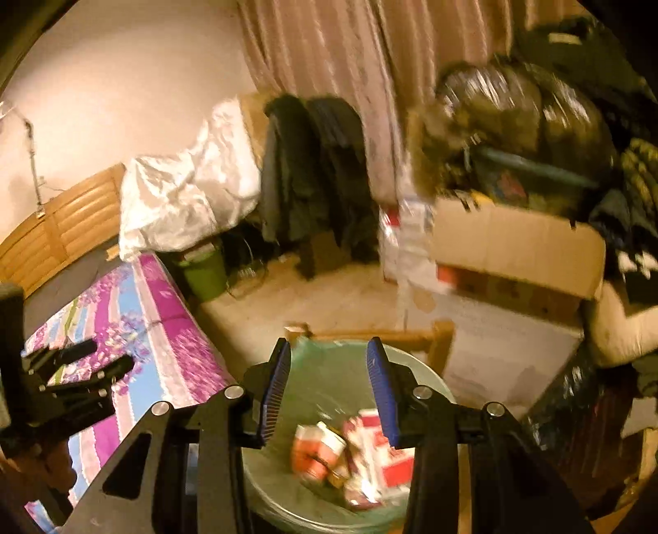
1. From the camera, how far is the point at pixel 329,370 (cm)? Answer in a sentence.
The point at pixel 329,370 lies at roughly 33.8 cm from the camera.
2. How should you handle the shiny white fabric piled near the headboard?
Grip a fold and lift gently
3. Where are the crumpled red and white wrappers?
They are inside the round bin between your gripper's fingers.
4. What distance separates point 370,295 from the camera (cm)? Answer in a sentence.
Looking through the camera, point 370,295 is about 133.6 cm away.
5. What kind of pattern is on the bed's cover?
Colourful stripes with flowers
